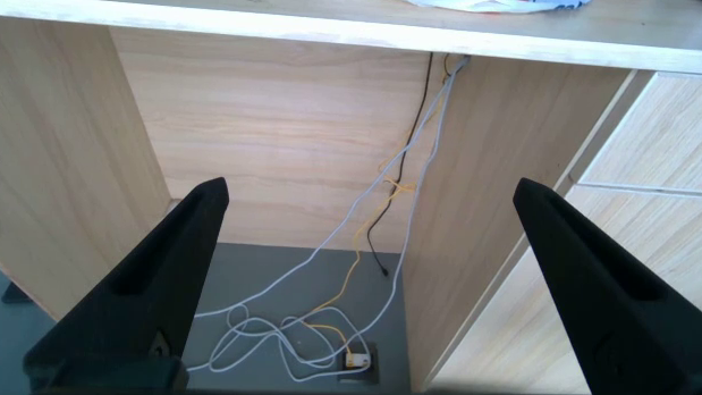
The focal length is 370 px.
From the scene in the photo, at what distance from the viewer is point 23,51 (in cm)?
60.7

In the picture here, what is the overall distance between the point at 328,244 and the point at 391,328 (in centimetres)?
33.2

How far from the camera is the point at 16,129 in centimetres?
59.8

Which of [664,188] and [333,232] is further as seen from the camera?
[333,232]

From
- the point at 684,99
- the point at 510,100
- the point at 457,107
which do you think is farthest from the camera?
the point at 457,107

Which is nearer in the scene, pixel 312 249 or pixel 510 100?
pixel 510 100

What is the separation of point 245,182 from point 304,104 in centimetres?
31.5

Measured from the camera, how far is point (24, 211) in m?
0.62

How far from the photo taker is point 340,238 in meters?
1.25

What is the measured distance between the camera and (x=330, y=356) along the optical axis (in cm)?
106.3

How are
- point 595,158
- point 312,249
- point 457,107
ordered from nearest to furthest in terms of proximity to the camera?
point 595,158 < point 457,107 < point 312,249

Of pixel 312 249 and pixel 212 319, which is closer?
pixel 212 319

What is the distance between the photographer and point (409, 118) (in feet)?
3.05

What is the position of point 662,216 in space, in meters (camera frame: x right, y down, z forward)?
(0.348, 0.021, 0.436)

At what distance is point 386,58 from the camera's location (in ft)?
2.73

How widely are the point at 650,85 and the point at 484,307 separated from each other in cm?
39.2

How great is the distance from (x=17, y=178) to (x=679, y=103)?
0.85 meters

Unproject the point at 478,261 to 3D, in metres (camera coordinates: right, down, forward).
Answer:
(0.214, 0.109, 0.649)

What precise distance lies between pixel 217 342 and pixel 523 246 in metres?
0.90

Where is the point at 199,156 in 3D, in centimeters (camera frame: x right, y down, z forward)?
(-40.3, -10.8, 102.8)

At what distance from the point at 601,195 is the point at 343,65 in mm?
586

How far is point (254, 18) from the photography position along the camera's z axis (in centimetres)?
28.4

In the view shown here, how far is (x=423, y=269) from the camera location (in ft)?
3.25
